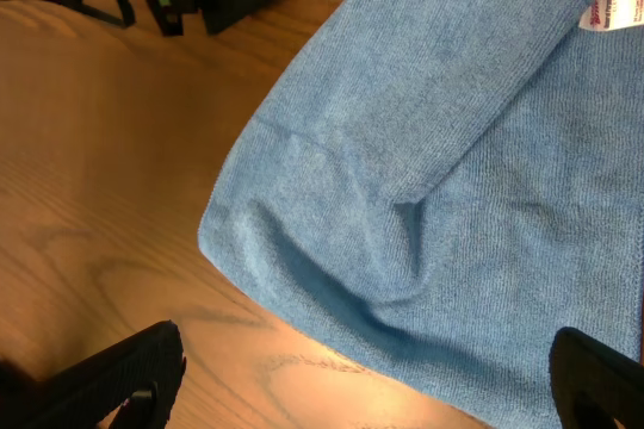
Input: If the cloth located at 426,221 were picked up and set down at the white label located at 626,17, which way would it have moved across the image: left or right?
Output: Right.
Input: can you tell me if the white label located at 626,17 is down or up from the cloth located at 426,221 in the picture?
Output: Up.
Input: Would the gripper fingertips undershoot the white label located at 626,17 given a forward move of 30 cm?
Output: Nope.
